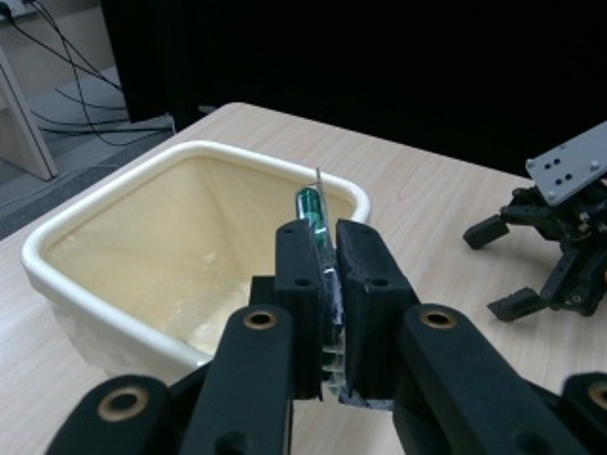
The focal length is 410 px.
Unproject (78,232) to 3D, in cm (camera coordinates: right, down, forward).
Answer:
(-13.6, 0.3, 24.3)

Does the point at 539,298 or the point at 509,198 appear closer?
the point at 539,298

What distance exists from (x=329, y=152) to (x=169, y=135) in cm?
153.3

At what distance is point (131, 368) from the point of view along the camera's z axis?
201 mm

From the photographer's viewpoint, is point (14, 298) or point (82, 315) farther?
point (14, 298)

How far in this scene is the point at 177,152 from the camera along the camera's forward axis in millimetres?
297

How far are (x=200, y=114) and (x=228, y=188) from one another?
1.463 m

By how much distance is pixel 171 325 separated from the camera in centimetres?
34.3

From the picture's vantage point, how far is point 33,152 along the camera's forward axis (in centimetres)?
156.5

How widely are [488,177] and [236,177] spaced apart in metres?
0.364

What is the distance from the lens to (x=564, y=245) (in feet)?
1.130

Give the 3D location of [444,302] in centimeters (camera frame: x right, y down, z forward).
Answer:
(12.9, 6.9, 38.1)

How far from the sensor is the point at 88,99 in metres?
2.177

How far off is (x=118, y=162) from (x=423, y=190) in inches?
61.86

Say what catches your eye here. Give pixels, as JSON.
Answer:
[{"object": "silver packet", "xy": [319, 232]}]

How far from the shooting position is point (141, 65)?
4.989 ft

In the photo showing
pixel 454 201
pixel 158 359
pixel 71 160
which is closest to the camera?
pixel 158 359

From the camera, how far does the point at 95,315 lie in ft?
0.603
